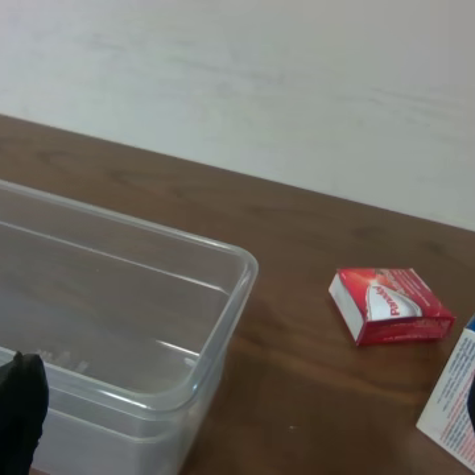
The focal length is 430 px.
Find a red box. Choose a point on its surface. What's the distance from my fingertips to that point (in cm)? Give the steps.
Where the fingertips would meet: pixel (256, 392), depth ≈ 9.5 cm
Red box: pixel (391, 309), depth ≈ 35.0 cm
Ahead = object depth - fingertip depth = 35.0 - 9.5 = 25.5 cm
Right of the fingertips ≈ 11.0 cm
Down from the fingertips ≈ 2.5 cm
Distance = sqrt(ahead^2 + right^2 + down^2) = sqrt(25.5^2 + 11.0^2 + 2.5^2) = 27.9 cm
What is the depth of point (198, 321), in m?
0.306
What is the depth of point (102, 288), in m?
0.318
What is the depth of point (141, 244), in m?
0.287
